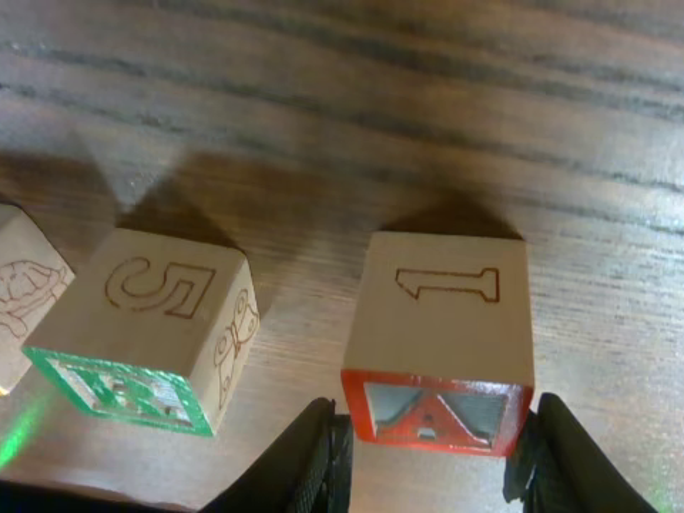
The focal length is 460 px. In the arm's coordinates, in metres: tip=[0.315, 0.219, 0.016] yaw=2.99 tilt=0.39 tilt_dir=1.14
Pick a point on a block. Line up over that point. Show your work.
Block: pixel (439, 379)
Where the gripper would land: (404, 425)
Gap right in the picture ≈ 0.005 m
Gap up in the picture ≈ 0.024 m
Picture right, in the arm's axes = (cos(yaw), sin(yaw)) = (cos(2.99), sin(2.99)) = (-0.989, 0.151)
Picture up, in the arm's axes = (-sin(yaw), cos(yaw)) = (-0.151, -0.989)
Move = gap right * picture right + gap up * picture up = 0.005 * (-0.989, 0.151) + 0.024 * (-0.151, -0.989) = (-0.009, -0.023) m
Target = tip + move = (0.315, 0.219) + (-0.009, -0.023) = (0.306, 0.196) m
Distance to move = sqrt((-0.009)^2 + (-0.023)^2) = 0.025 m
Lined up already (within 0.02 m)? 0.025 >= 0.02, so no
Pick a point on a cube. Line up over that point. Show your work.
Cube: pixel (12, 271)
Where the gripper would land: (404, 425)
Gap right in the picture ≈ -0.087 m
Gap up in the picture ≈ 0.019 m
Picture right, in the arm's axes = (cos(yaw), sin(yaw)) = (cos(2.99), sin(2.99)) = (-0.989, 0.151)
Picture up, in the arm's axes = (-sin(yaw), cos(yaw)) = (-0.151, -0.989)
Move = gap right * picture right + gap up * picture up = -0.087 * (-0.989, 0.151) + 0.019 * (-0.151, -0.989) = (0.083, -0.032) m
Target = tip + move = (0.315, 0.219) + (0.083, -0.032) = (0.398, 0.187) m
Distance to move = sqrt(0.083^2 + (-0.032)^2) = 0.089 m
Lined up already (within 0.02 m)? 0.089 >= 0.02, so no
